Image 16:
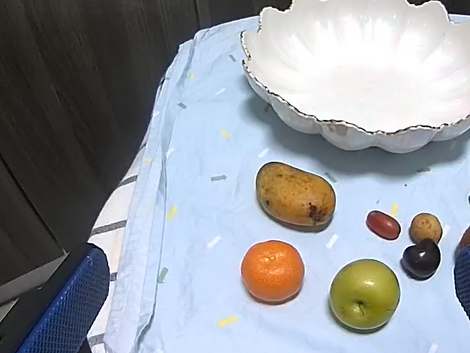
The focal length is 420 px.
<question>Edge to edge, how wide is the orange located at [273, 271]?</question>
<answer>1.7 inches</answer>
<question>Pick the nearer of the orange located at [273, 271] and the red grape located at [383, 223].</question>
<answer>The orange</answer>
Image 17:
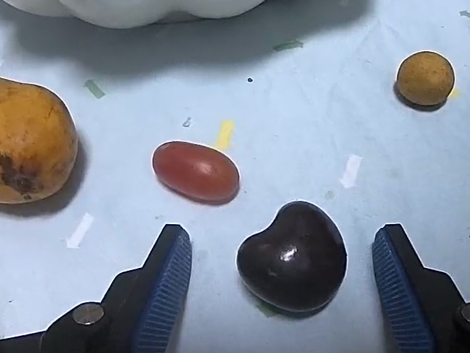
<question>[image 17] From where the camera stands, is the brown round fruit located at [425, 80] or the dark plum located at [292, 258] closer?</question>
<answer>The dark plum</answer>
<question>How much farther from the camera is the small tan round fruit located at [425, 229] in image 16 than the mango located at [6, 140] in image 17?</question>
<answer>7.6 inches</answer>
